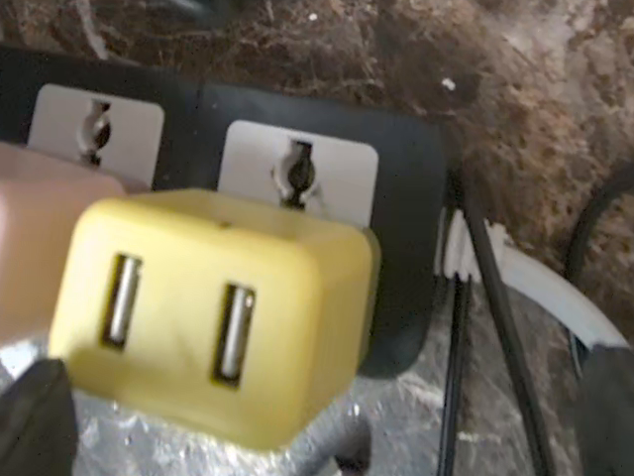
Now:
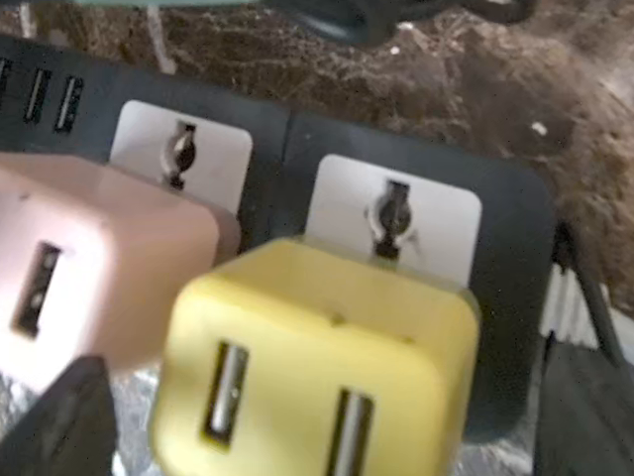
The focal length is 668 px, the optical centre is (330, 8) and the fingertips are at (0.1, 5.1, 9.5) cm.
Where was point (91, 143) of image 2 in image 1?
[8, 127]
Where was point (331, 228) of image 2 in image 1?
[239, 187]
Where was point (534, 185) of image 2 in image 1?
[428, 136]
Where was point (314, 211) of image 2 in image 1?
[224, 175]
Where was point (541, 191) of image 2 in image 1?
[435, 142]
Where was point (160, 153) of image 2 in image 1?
[77, 132]
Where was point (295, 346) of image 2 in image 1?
[184, 250]
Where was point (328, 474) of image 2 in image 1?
[216, 366]
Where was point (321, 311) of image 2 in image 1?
[209, 219]
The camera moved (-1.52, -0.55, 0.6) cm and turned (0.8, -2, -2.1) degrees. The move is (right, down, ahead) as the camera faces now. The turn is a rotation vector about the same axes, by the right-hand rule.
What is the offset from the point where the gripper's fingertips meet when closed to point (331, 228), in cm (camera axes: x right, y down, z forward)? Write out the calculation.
Match in image 1: (239, 187)
Lens distortion: small
With the camera's turn undone = (239, 187) rotated by (-0.8, 2, 2.1) degrees = (256, 193)
Shift in x = 256 - 331 = -75 px
Pixels from centre = 256 - 330 = -74 px
Depth = (focal length · move right - pixels from centre · move ahead) / shift = (668 · (-1.52) - (-74) · 0.6) / (-75) = (-1015.36 - (-44.4)) / (-75) = -970.96 / (-75) = 12.9 cm
Right of the camera ≈ 0.0 cm
Down from the camera ≈ 4.0 cm
Offset = (right, down, depth) - fingertips = (0.0, 4.0, 12.9) - (0.1, 5.1, 9.5) = (-0.1, -1.1, 3.4) cm
Is that point where the fingertips would close? no
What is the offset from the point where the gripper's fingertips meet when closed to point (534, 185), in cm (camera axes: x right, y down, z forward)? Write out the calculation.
Match in image 1: (428, 136)
Lens distortion: small
With the camera's turn undone = (428, 136) rotated by (-0.8, 2, 2.1) degrees = (447, 150)
Shift in x = 447 - 534 = -87 px
Pixels from centre = 447 - 330 = 117 px
Depth = (focal length · move right - pixels from centre · move ahead) / shift = (668 · (-1.52) - 117 · 0.6) / (-87) = (-1015.36 - 70.2) / (-87) = -1085.56 / (-87) = 12.5 cm
Right of the camera ≈ 3.8 cm
Down from the camera ≈ 3.1 cm
Offset = (right, down, depth) - fingertips = (3.8, 3.1, 12.5) - (0.1, 5.1, 9.5) = (3.7, -2.0, 3.0) cm
Is that point where the fingertips would close? no
